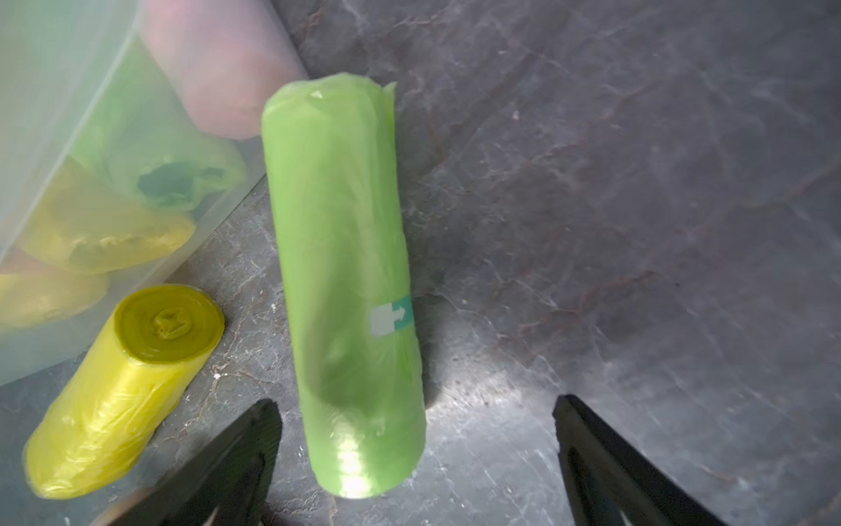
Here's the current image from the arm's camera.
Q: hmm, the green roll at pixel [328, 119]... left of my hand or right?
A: left
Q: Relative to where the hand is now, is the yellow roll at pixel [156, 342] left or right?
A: left
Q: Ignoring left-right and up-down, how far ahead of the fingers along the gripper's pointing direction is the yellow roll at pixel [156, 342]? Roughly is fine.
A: 5 centimeters
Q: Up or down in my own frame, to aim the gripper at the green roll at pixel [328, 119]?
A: up
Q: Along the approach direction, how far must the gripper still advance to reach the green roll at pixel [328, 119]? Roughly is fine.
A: 5 centimeters
